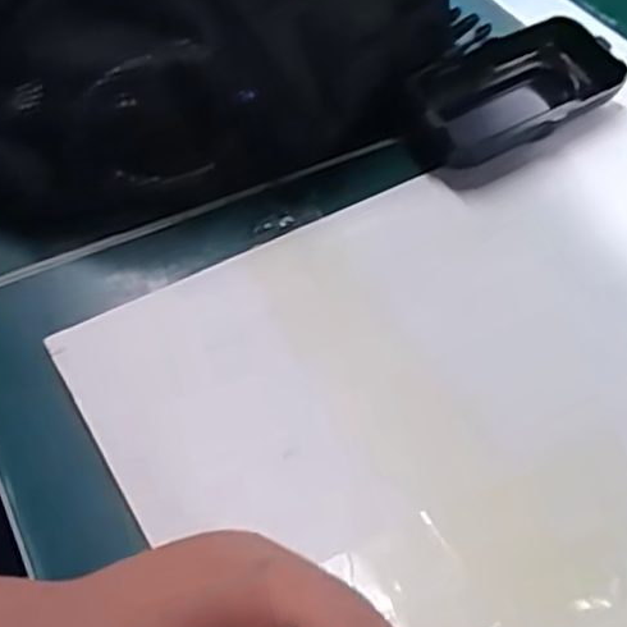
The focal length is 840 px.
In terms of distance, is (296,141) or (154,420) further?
(296,141)

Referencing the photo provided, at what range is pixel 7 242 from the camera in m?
0.358

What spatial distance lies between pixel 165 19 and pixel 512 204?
180mm

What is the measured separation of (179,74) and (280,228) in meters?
0.081

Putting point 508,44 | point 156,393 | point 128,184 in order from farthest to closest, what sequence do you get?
point 508,44, point 128,184, point 156,393

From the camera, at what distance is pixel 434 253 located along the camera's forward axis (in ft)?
1.258

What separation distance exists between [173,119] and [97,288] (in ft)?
0.271

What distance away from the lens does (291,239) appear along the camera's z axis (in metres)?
0.370

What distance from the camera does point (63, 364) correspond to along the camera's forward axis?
32.6cm

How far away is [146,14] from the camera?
372mm

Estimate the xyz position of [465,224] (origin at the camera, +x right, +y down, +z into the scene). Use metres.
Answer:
(0.069, -0.041, 0.389)

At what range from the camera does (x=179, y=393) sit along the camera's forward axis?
1.105ft

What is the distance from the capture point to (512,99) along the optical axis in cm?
43.3

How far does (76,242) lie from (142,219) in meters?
0.031

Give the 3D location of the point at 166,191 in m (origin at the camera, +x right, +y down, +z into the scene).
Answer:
(-0.066, -0.055, 0.373)

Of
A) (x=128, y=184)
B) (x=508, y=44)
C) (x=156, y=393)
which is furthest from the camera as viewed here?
(x=508, y=44)

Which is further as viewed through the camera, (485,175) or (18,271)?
(485,175)

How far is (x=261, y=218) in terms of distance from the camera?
1.229 feet

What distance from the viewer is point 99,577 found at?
203 mm

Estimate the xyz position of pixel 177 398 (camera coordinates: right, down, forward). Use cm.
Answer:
(-5.5, 3.4, 33.7)

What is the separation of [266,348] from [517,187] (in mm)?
145

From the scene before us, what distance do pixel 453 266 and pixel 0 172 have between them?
0.208m

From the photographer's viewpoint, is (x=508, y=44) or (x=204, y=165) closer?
(x=204, y=165)
